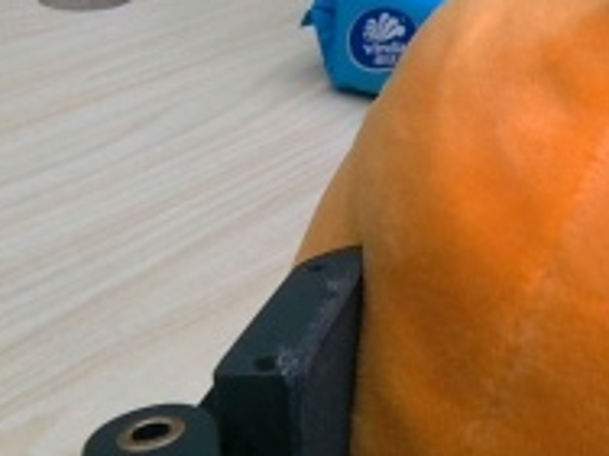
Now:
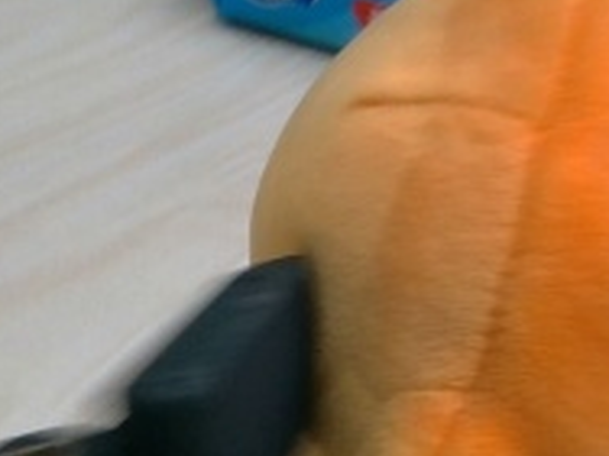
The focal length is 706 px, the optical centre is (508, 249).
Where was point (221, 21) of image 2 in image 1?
[335, 88]
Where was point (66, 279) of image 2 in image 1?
[198, 321]
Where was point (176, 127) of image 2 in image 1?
[294, 185]
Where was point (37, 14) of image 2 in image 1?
[181, 91]
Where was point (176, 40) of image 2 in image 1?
[296, 108]
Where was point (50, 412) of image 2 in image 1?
hidden
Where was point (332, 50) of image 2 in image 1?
hidden
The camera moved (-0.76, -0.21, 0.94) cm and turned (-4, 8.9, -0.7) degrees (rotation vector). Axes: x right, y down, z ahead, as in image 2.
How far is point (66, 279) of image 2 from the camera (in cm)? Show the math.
Same point in image 1: (198, 321)
Lens distortion: small
Corrected for the turn = (198, 321) rotated by (4, -8.9, 0.7) degrees = (58, 271)
Shift in x = 58 - 66 = -8 px, too small to triangulate
Depth by eye ~ 18.5 cm
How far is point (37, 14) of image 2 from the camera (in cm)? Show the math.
Same point in image 1: (181, 91)
Lens distortion: too large to triangulate
Depth by eye ~ 27.7 cm
